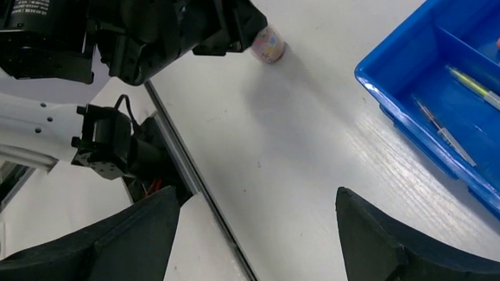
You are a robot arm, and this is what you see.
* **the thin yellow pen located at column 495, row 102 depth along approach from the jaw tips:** 0.162 m
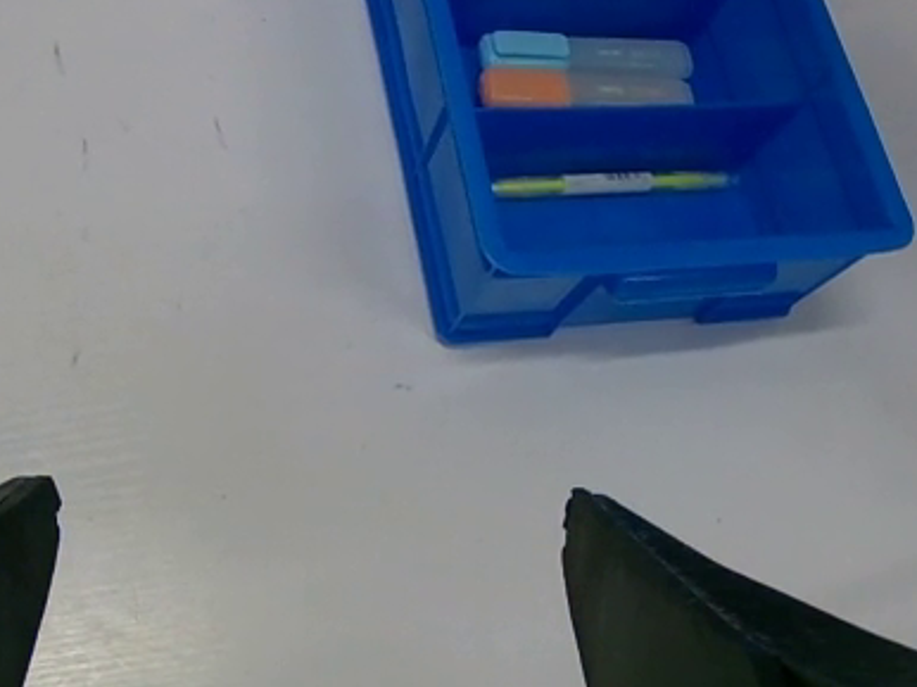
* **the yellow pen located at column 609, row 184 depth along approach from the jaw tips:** 0.291 m
